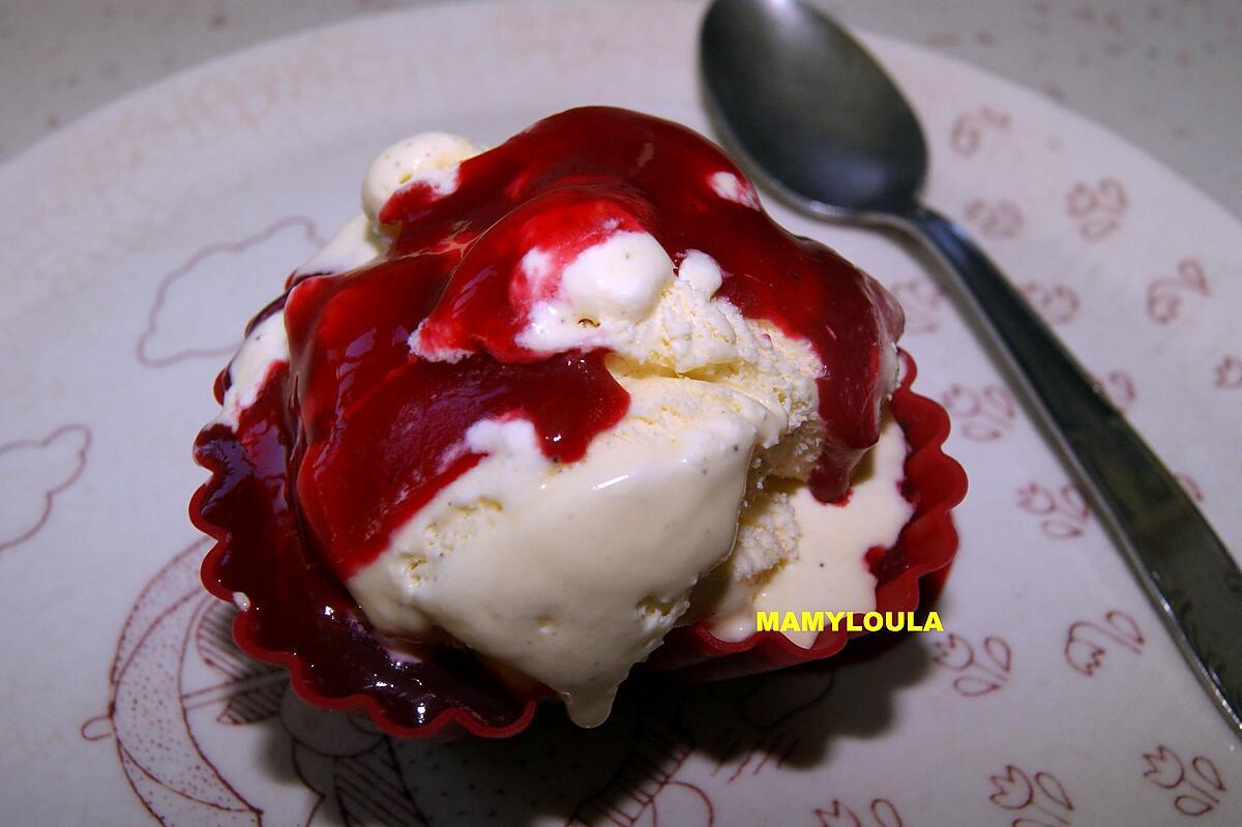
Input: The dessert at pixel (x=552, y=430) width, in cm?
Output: roughly 7 centimetres
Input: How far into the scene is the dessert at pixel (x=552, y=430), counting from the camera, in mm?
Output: roughly 142 millimetres
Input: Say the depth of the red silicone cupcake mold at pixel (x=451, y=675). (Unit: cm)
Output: roughly 15 centimetres
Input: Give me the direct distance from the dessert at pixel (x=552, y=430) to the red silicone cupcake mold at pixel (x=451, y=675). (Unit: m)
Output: roughly 0.03 metres
